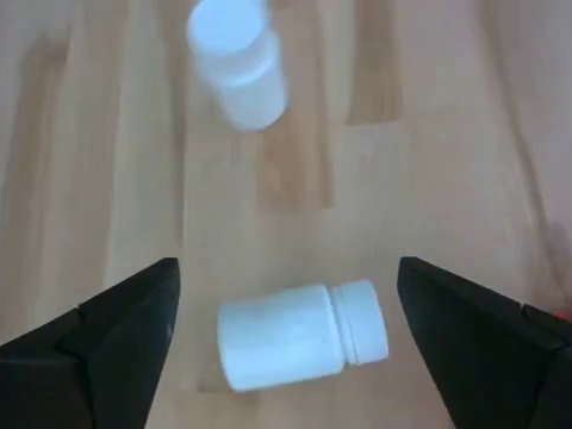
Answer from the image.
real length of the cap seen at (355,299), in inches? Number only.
1.3

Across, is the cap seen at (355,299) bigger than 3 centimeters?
no

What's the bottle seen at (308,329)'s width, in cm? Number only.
3.8

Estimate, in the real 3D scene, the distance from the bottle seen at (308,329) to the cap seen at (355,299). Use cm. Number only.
2.4

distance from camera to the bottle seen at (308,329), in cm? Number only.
16.2

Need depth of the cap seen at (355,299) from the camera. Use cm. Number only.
16.5

